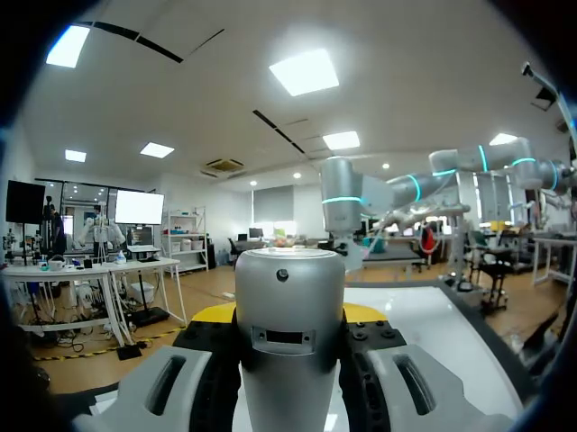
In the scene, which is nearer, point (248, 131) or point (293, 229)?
point (248, 131)

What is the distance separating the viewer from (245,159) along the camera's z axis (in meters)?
3.968

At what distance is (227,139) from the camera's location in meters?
2.965

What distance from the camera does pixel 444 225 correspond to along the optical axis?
3.996m

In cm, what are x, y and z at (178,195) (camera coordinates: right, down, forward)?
(-295.8, -70.1, 430.7)

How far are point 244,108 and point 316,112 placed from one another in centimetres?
100.5

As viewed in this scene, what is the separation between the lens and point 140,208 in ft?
5.262

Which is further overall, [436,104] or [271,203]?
[271,203]

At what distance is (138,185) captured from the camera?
4.066m

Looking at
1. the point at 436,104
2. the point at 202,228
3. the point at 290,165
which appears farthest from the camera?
the point at 202,228

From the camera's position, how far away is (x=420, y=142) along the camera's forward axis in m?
2.898

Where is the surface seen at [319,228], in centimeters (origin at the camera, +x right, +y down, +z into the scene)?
(73.0, 15.1, 517.6)

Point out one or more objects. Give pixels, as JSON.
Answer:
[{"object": "probe", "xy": [288, 315]}]

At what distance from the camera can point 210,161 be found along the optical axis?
384.3 centimetres

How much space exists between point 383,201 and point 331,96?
217.4 cm

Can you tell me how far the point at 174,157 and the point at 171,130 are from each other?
3.593 feet

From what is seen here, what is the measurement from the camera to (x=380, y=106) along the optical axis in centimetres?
208.2

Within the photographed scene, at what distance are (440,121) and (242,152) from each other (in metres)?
3.719
